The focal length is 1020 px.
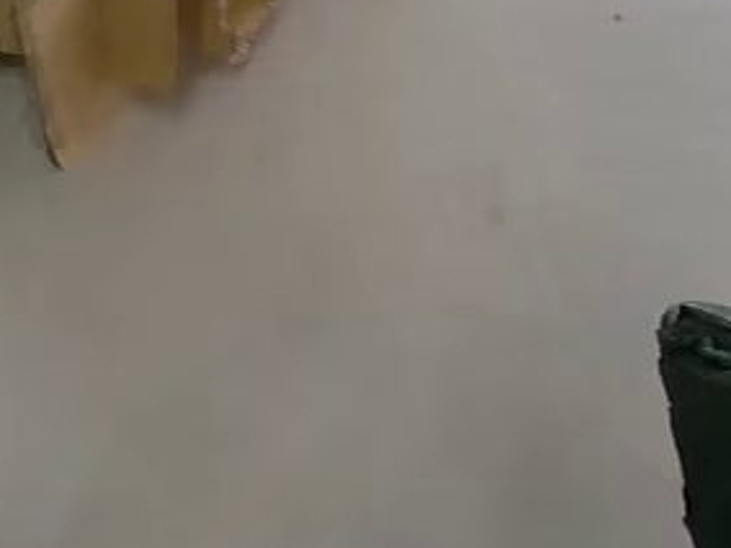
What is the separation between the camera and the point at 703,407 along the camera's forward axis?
0.097 m

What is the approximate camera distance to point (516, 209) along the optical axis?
23.1 centimetres

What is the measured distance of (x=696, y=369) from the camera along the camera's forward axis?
0.099m

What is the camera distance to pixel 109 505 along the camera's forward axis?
0.593 ft

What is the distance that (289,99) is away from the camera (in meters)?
0.264

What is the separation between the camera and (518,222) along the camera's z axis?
0.745ft

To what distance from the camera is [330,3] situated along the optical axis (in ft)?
0.959

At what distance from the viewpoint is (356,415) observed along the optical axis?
0.190 meters
